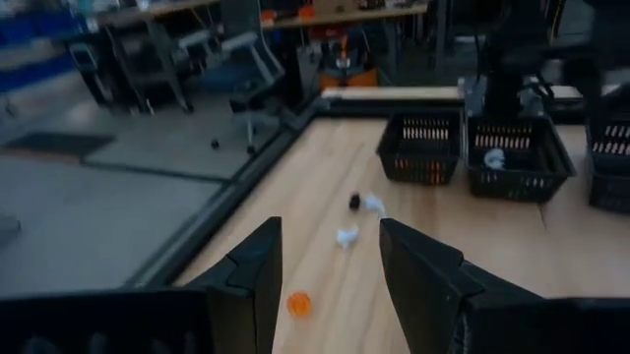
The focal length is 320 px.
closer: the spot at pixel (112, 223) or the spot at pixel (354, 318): spot at pixel (354, 318)
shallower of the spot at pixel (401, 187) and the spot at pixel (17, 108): spot at pixel (401, 187)
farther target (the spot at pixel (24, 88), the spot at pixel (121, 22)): spot at pixel (24, 88)
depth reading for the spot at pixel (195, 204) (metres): 2.00
